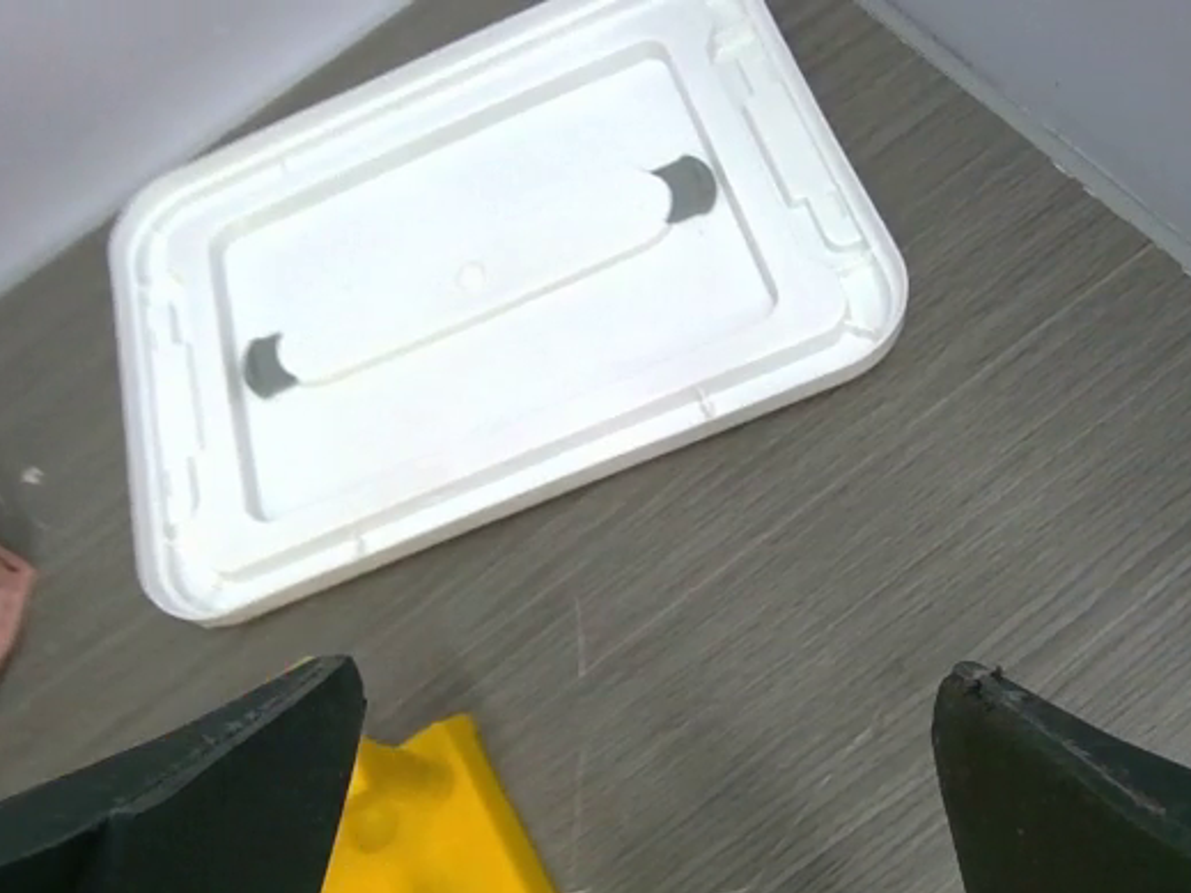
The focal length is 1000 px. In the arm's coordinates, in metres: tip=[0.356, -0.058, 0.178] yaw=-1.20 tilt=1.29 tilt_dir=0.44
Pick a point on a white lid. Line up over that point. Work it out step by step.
White lid: pixel (538, 258)
Spot straight below the gripper: (784, 836)
Error right in the picture ≈ -0.082 m
Error up in the picture ≈ 0.222 m
Picture right, in the arm's axes = (cos(yaw), sin(yaw)) = (cos(-1.20), sin(-1.20)) = (0.362, -0.932)
Picture up, in the arm's axes = (-sin(yaw), cos(yaw)) = (0.932, 0.362)
Move = error right × picture right + error up × picture up = -0.082 × (0.362, -0.932) + 0.222 × (0.932, 0.362) = (0.177, 0.157) m
Target = tip + move = (0.356, -0.058) + (0.177, 0.157) = (0.533, 0.099) m
Length of the move = √(0.177² + 0.157²) = 0.237 m
Lined up before the move (within 0.02 m)? 0.237 ≥ 0.02, so no
